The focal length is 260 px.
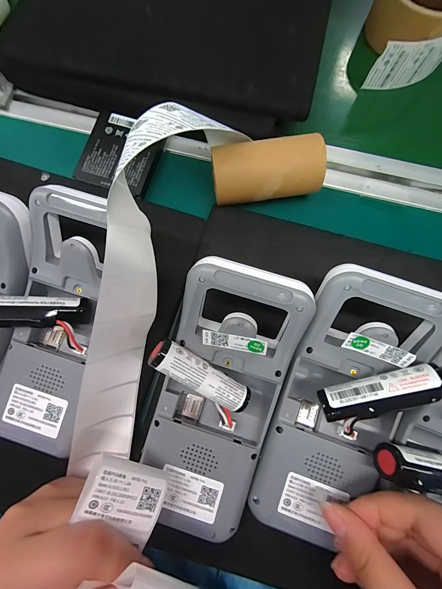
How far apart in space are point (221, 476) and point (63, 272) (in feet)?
0.545

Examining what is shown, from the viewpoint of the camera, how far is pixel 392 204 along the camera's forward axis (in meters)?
0.228

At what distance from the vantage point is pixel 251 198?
0.208 meters

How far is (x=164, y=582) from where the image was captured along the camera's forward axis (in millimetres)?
122

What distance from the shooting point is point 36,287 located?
0.187 m

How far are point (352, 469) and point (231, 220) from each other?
0.629ft

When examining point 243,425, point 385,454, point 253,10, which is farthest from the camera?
point 253,10

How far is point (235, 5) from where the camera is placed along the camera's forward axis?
0.221 metres

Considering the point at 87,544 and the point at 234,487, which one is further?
the point at 234,487

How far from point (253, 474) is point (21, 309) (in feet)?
0.604

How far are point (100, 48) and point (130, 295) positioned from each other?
0.207m

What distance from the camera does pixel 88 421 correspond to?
0.170 meters

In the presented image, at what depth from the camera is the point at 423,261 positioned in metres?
0.212

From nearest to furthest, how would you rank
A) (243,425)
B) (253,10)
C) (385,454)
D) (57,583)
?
(57,583)
(385,454)
(243,425)
(253,10)

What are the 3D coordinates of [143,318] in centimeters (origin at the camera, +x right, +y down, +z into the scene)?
(-4.9, 1.5, 16.8)

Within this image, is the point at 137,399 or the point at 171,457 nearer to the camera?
the point at 171,457

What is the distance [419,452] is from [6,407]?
10.11 inches

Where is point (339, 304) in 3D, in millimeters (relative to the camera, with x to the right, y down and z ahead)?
(69, 6, 154)

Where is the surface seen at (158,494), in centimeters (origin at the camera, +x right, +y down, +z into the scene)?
(-3.5, 11.2, 14.8)

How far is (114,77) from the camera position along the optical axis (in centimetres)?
21.1

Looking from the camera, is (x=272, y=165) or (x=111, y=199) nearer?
(x=111, y=199)

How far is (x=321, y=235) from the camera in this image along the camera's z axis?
0.215m

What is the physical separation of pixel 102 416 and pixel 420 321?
0.701ft
